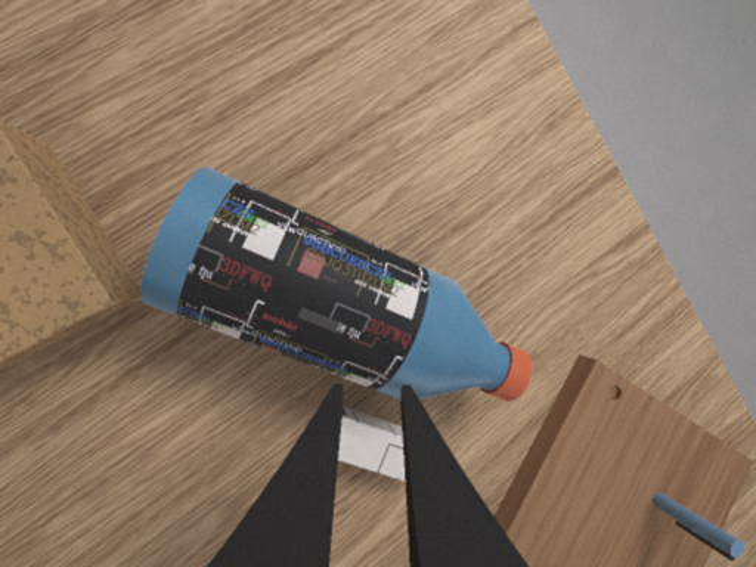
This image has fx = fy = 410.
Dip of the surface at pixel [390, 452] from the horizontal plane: 0 deg
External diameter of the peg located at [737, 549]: 0.4 inches
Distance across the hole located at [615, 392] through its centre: 0.4 inches
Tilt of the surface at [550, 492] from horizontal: 0 deg
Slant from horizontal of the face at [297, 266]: 14 deg
